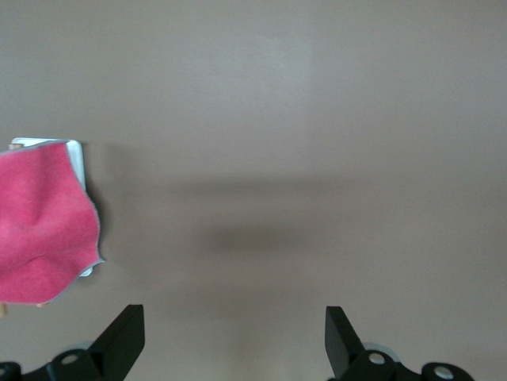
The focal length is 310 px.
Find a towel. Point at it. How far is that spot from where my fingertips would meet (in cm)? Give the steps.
Where the fingertips would meet: at (236, 310), depth ≈ 16.4 cm
Towel: at (48, 214), depth ≈ 43.1 cm
Ahead = object depth - fingertip depth = 43.1 - 16.4 = 26.7 cm
Right of the fingertips ≈ -28.3 cm
Down from the fingertips ≈ -3.3 cm
Distance = sqrt(ahead^2 + right^2 + down^2) = sqrt(26.7^2 + (-28.3)^2 + (-3.3)^2) = 39.0 cm
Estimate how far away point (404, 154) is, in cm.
49.5
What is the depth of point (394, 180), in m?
0.506
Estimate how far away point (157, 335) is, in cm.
58.1
